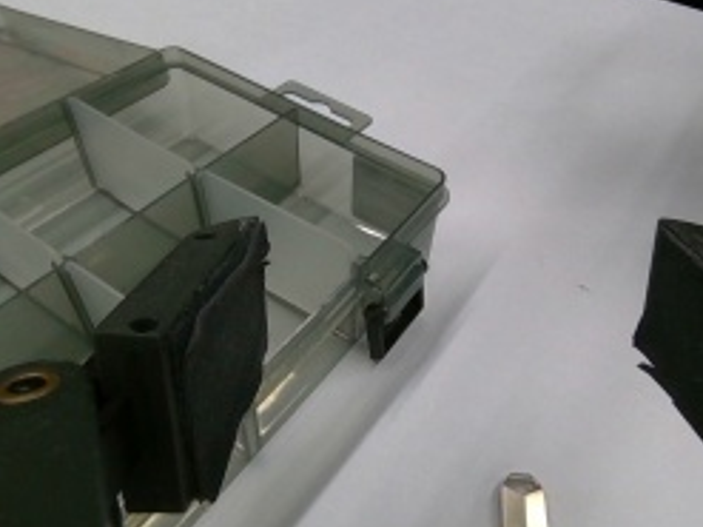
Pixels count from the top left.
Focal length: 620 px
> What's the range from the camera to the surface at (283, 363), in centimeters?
around 16.1 centimeters
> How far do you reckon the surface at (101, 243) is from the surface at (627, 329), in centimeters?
around 17.5 centimeters
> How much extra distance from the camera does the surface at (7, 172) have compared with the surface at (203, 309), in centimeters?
around 14.5 centimeters
